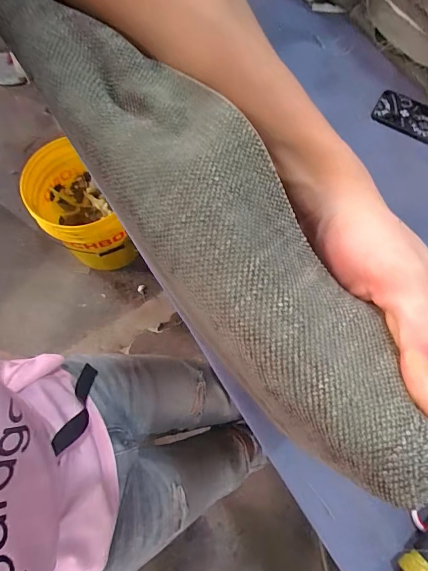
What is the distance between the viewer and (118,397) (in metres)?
0.597

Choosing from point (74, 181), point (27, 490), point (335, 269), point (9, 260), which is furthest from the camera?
point (9, 260)

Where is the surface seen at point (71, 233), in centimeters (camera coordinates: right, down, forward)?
(-38.9, -14.4, 105.0)

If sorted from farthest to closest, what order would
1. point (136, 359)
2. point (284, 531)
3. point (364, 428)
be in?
point (284, 531)
point (136, 359)
point (364, 428)

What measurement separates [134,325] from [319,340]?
117.6 centimetres

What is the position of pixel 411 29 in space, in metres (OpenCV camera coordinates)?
(0.353, -0.458, 0.636)

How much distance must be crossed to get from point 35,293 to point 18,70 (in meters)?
0.905

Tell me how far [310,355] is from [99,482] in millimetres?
456

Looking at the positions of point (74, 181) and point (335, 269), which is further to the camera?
point (74, 181)

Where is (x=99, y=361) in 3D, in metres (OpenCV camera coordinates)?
(-0.183, 0.121, 0.621)

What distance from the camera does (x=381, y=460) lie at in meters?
0.141

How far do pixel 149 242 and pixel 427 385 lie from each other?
0.428ft

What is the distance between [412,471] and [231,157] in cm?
14.2

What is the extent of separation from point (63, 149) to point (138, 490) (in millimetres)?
985

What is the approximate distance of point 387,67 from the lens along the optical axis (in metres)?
0.676

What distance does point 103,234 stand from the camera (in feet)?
3.512

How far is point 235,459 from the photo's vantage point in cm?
73.9

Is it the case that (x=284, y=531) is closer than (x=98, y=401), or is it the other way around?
(x=98, y=401)

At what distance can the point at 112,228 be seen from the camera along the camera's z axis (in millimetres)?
1058

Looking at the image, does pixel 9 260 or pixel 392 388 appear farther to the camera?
pixel 9 260

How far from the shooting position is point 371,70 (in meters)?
0.696

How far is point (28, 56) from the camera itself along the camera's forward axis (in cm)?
19.7

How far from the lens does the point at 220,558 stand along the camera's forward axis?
1.061m
